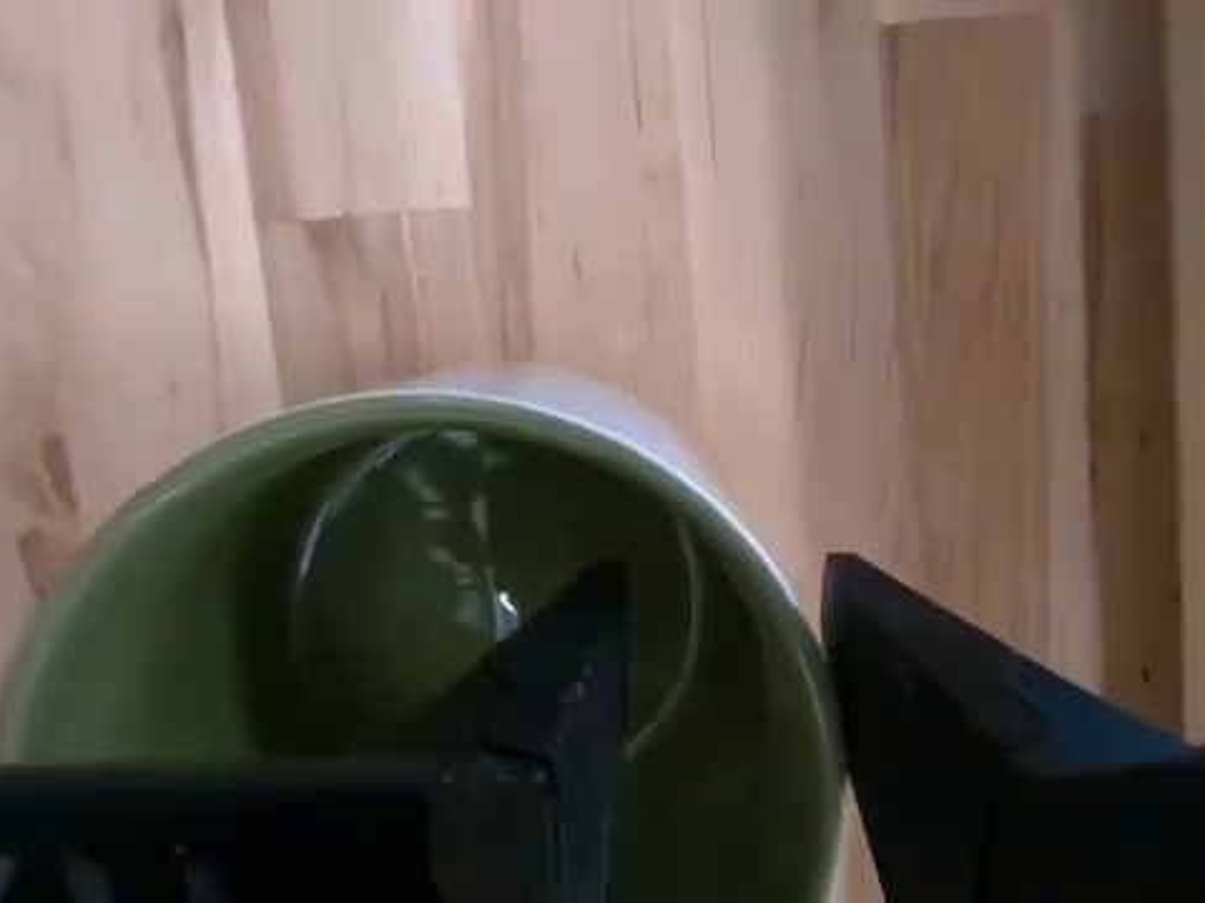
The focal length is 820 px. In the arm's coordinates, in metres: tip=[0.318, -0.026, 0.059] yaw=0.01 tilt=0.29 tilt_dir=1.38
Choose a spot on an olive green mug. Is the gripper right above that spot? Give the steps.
Olive green mug: pixel (154, 673)
Going straight down, the gripper lands at: (731, 590)
Error right in the image ≈ -0.076 m
Error up in the image ≈ -0.011 m
Image right, in the arm's axes = (cos(yaw), sin(yaw)) = (cos(0.01), sin(0.01)) = (1.000, 0.010)
Image up, in the arm's axes = (-sin(yaw), cos(yaw)) = (-0.010, 1.000)
Move = error right × image right + error up × image up = -0.076 × (1.000, 0.010) + (-0.011) × (-0.010, 1.000) = (-0.076, -0.012) m
Goal = tip + move = (0.318, -0.026) + (-0.076, -0.012) = (0.242, -0.038) m
Length of the move = √((-0.076)² + (-0.012)²) = 0.077 m
Lined up (within 0.02 m)? 0.077 ≥ 0.02, so no
